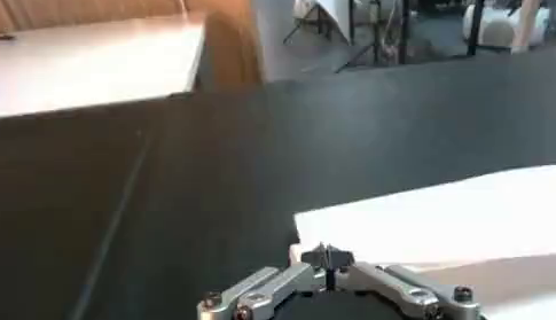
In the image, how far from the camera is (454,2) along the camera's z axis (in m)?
3.760

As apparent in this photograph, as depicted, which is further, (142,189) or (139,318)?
(142,189)

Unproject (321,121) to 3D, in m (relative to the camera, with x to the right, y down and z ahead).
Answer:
(0.058, -0.051, 0.494)

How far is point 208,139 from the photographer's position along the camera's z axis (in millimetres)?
493

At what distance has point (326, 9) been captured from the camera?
3102 mm

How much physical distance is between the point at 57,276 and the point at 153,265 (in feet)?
0.267

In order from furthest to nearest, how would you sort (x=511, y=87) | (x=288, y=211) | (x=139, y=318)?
(x=511, y=87) → (x=288, y=211) → (x=139, y=318)

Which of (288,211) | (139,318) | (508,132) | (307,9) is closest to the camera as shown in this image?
(139,318)

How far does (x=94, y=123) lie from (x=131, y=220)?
24.6 centimetres

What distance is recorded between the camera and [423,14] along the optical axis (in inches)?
144.52

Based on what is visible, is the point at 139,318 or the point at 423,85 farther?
the point at 423,85

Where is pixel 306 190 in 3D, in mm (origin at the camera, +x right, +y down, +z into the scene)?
(30, 32, 385)

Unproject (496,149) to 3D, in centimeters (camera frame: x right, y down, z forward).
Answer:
(24.0, -1.1, 39.7)

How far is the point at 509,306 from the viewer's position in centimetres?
24.7

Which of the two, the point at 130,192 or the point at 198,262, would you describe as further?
the point at 130,192

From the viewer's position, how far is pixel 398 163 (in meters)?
0.400

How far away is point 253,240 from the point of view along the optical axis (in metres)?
0.339

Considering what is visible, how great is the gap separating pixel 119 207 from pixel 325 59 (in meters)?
2.766

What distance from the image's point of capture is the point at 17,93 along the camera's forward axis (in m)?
0.703

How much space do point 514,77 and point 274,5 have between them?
4.511 metres

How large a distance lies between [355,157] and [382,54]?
2.326m

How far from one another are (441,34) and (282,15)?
1.797 m

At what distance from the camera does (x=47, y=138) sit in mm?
547
